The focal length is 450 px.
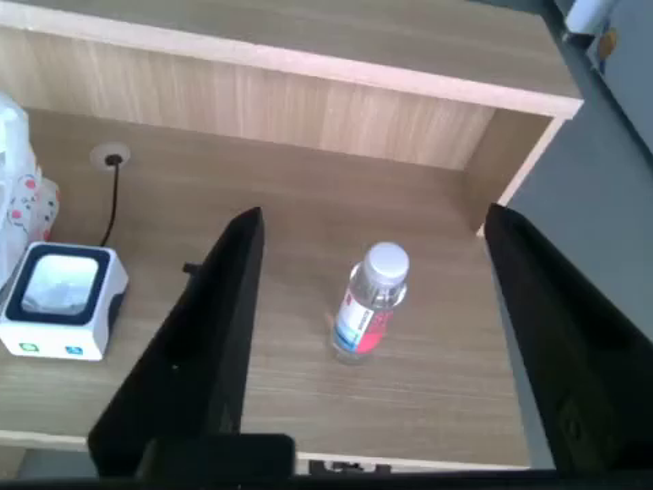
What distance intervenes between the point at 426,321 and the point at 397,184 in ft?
0.830

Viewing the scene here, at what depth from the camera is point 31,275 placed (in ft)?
1.567

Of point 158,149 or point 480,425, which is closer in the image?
point 480,425

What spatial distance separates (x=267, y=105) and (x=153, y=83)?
0.169 metres

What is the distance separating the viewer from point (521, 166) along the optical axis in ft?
1.814

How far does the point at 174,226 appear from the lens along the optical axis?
0.626m

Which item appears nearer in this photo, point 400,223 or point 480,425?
point 480,425

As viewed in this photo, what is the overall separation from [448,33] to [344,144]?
0.262 m

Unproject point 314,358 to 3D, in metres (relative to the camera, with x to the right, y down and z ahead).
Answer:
(-0.014, 0.139, 0.544)

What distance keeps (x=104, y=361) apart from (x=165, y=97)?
39.5cm

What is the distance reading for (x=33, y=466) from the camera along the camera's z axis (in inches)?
39.22

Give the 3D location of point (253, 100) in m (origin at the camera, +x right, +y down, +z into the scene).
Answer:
(-0.110, -0.220, 0.674)

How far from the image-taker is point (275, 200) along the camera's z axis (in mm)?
681

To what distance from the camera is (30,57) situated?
63.4 centimetres

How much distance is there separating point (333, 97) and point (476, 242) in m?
0.315

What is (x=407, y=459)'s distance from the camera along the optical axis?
0.494m

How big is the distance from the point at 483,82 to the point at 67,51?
55.9 centimetres

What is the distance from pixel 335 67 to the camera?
1.460ft

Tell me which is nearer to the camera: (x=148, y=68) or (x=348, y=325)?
(x=348, y=325)

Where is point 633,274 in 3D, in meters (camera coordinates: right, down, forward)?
(1.213, 0.115, 1.719)

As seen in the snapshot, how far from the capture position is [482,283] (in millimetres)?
650
